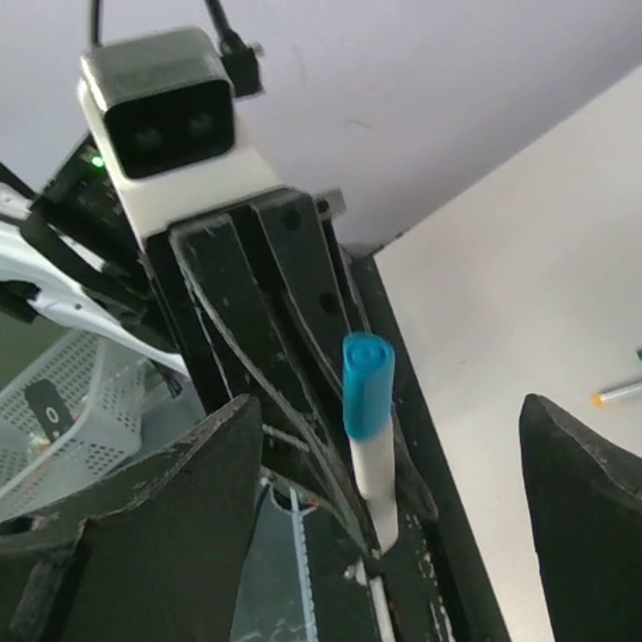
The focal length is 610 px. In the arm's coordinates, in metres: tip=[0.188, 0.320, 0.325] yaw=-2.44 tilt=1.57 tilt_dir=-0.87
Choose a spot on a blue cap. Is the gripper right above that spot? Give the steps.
Blue cap: at (365, 350)
Spot straight below the gripper: (391, 406)
Gap right in the image ≈ 0.003 m
Gap up in the image ≈ 0.007 m
Image right, in the arm's axes = (cos(yaw), sin(yaw)) = (cos(-2.44), sin(-2.44)) = (-0.764, -0.645)
Image up, in the arm's axes = (-sin(yaw), cos(yaw)) = (0.645, -0.764)
Move = gap right × image right + gap up × image up = 0.003 × (-0.764, -0.645) + 0.007 × (0.645, -0.764) = (0.002, -0.007) m
New position = tip + move = (0.188, 0.320) + (0.002, -0.007) = (0.190, 0.313) m
Distance to move = √(0.002² + (-0.007)²) = 0.007 m
Lined up (within 0.02 m)? 0.007 < 0.02, so yes
